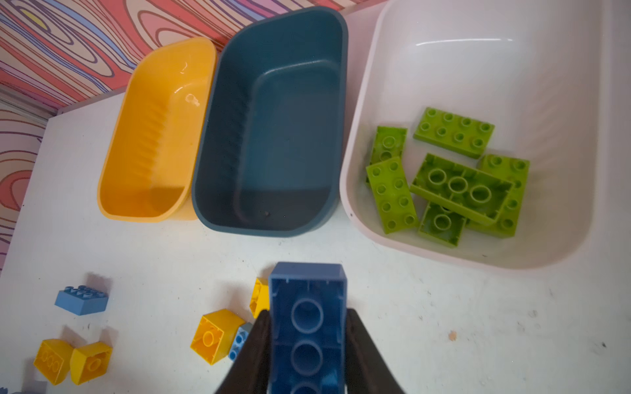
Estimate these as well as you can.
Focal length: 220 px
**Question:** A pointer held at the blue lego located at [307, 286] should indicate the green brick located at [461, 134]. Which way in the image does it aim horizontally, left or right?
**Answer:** right

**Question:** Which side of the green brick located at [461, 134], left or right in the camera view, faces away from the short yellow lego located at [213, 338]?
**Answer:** right

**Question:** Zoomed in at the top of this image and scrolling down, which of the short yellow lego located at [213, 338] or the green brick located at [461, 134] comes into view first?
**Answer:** the green brick

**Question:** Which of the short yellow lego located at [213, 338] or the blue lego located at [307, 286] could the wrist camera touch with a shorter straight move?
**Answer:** the blue lego

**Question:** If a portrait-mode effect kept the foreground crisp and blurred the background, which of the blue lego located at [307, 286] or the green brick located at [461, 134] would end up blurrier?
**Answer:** the green brick

